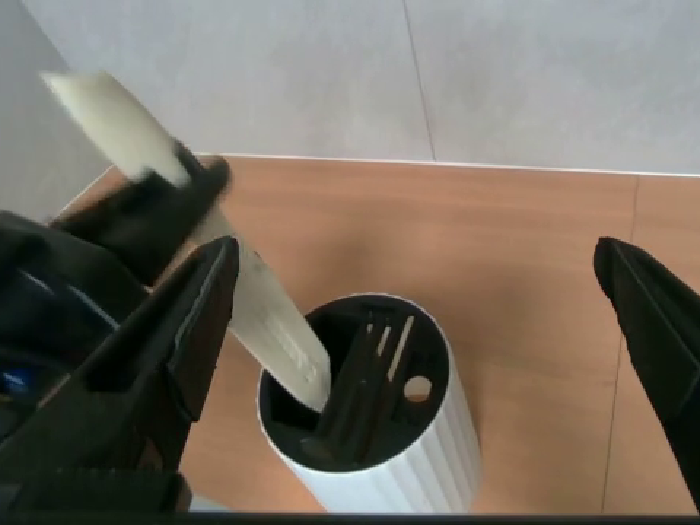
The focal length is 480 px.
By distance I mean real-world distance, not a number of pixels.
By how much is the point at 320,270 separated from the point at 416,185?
21.8 centimetres

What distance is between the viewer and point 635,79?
0.566 metres

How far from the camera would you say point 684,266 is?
0.570 m

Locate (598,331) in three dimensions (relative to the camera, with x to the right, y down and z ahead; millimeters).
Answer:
(296, 83, 543)

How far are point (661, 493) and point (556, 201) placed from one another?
40.7 centimetres

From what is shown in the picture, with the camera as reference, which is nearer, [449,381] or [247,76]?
[449,381]

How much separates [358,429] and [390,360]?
0.179 feet

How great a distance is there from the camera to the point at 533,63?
0.607m

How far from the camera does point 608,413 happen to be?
477 millimetres

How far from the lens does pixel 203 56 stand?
0.841 m

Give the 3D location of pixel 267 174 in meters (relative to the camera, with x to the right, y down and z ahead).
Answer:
(-0.162, -0.176, 0.962)

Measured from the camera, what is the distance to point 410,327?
361 mm

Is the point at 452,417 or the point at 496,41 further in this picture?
the point at 496,41

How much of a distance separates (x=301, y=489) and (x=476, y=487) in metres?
0.193

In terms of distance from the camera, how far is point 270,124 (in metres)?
0.895

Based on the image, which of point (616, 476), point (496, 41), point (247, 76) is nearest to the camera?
point (616, 476)

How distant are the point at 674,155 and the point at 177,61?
2.720ft

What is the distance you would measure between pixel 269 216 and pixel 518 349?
0.525 m

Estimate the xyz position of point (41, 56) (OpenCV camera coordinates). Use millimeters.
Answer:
(-610, -411, 983)

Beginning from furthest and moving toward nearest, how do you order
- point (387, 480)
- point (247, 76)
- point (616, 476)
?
point (247, 76) > point (616, 476) > point (387, 480)

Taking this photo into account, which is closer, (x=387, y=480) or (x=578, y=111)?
(x=387, y=480)

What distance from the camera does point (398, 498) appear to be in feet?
1.076

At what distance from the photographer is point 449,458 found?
0.354m
